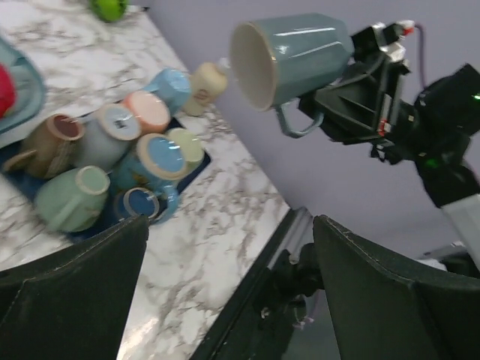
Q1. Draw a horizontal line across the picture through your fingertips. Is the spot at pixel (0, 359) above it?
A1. No.

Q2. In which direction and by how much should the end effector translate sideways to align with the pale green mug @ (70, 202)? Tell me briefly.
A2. It's 0.208 m left.

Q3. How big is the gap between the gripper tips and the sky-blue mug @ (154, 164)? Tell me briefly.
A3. 0.302 m, roughly.

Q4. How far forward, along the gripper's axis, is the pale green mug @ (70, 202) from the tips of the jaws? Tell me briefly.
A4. 0.135 m forward.

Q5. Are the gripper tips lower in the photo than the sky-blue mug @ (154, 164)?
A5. Yes.

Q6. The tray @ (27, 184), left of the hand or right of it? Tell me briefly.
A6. Left, no doubt.

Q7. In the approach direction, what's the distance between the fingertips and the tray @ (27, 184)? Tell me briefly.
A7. The tray @ (27, 184) is 0.171 m ahead.

